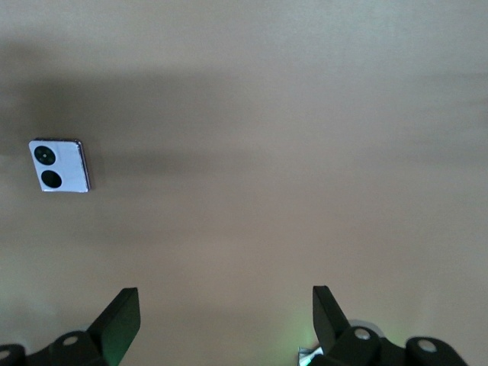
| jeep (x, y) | not visible |
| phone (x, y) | <60, 165> |
